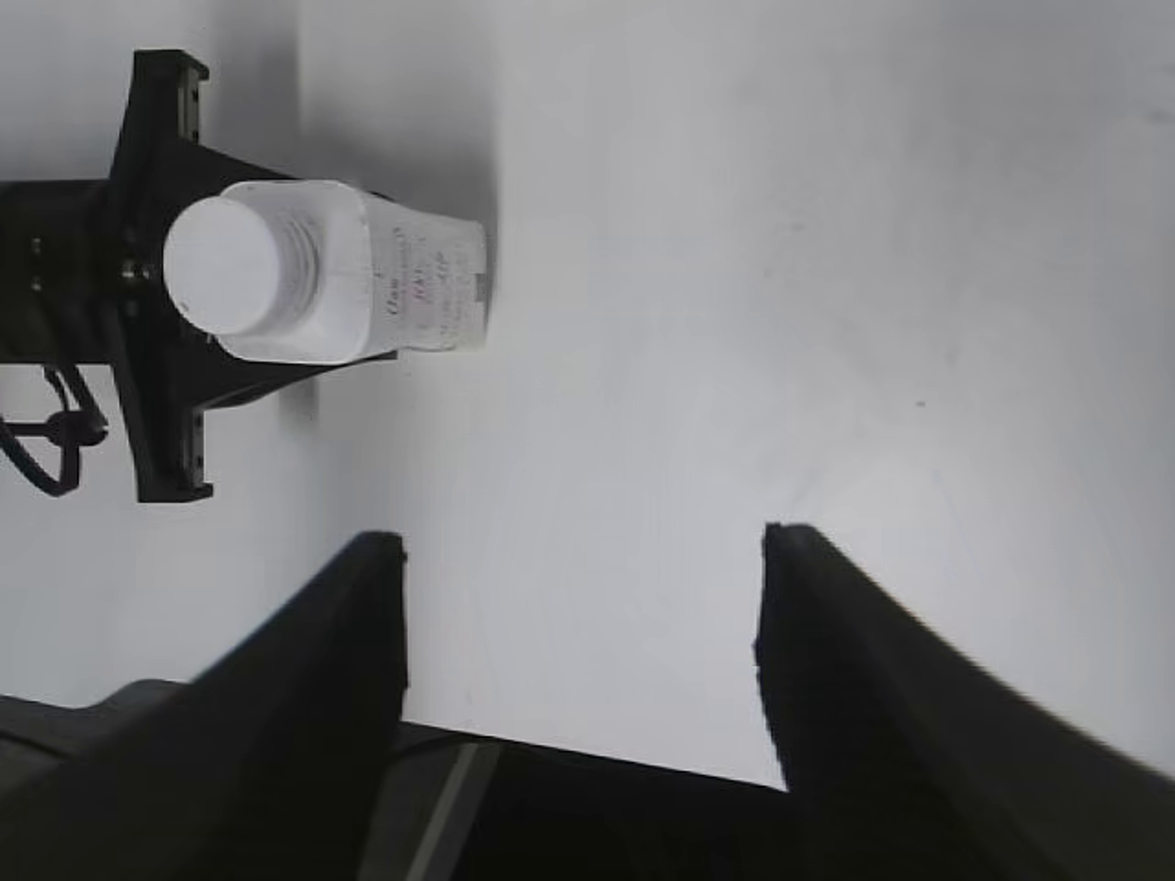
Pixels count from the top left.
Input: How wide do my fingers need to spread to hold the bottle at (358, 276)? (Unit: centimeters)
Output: Close to 5.9 cm.
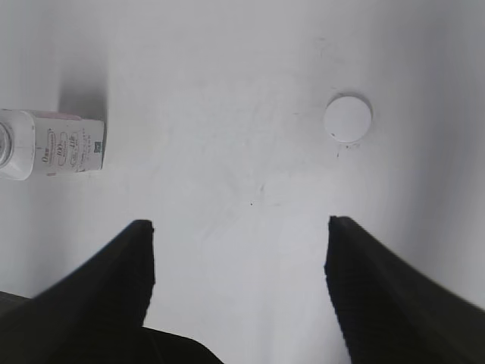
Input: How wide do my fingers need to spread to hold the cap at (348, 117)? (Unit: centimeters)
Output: Close to 4.2 cm.
